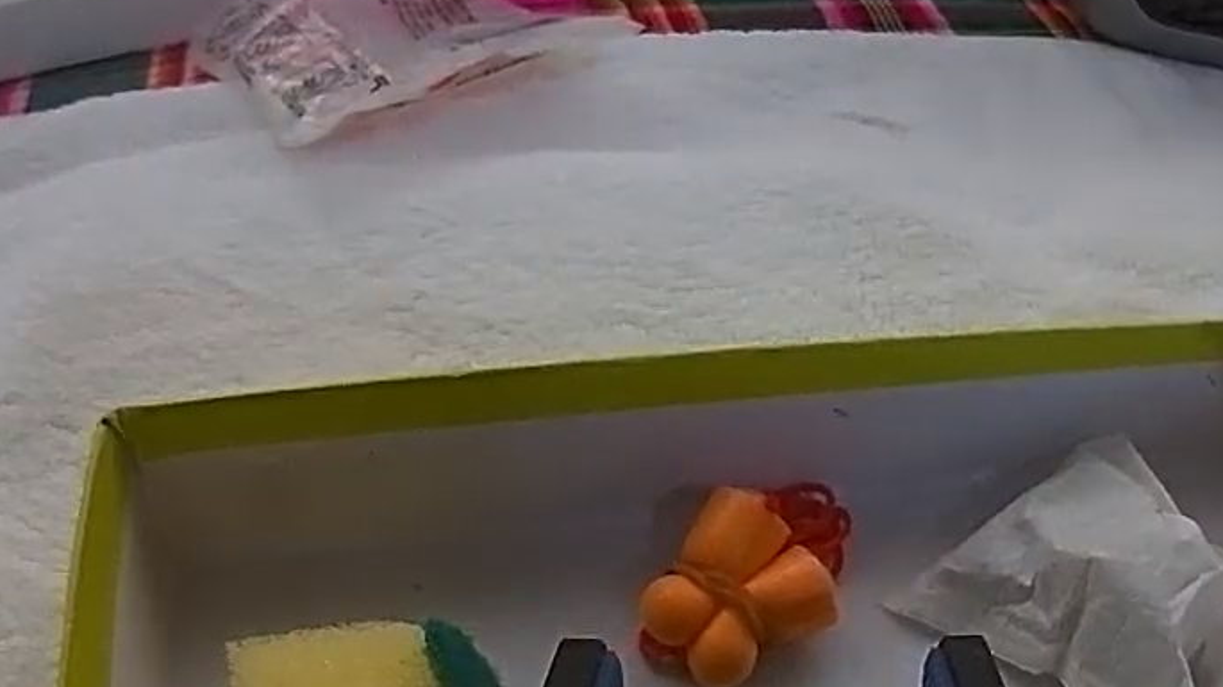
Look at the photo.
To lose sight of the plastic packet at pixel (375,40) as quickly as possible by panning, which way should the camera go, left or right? right
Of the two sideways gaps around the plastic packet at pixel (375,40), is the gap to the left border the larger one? no
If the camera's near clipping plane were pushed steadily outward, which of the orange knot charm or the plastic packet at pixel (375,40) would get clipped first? the orange knot charm
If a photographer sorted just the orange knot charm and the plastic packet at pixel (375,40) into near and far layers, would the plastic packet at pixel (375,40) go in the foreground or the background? the background
